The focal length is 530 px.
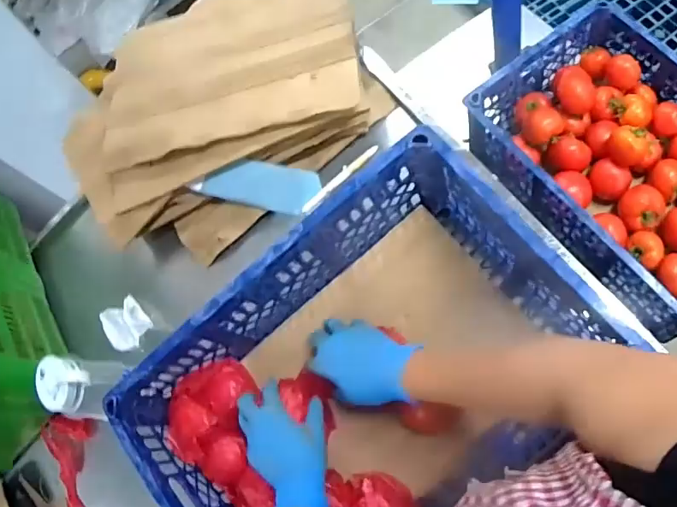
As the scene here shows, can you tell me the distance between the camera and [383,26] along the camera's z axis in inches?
71.59

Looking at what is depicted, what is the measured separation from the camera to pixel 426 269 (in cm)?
63.9

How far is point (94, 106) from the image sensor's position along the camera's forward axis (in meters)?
0.787

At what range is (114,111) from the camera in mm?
761

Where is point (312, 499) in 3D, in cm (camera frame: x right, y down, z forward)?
(-4.0, 24.3, 48.5)

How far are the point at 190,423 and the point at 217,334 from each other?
0.129m

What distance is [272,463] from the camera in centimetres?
52.4

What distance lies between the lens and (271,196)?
73.4 cm

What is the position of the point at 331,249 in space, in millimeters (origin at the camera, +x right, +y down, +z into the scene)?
(-8, -4, 605)

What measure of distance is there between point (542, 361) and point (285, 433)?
29.0 centimetres

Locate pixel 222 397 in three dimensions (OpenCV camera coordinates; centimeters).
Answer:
(-14.8, 17.5, 61.8)

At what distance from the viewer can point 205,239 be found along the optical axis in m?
0.753

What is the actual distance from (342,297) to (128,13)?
5.982ft

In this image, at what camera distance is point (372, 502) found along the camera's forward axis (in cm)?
53.3

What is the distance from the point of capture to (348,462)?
621 mm
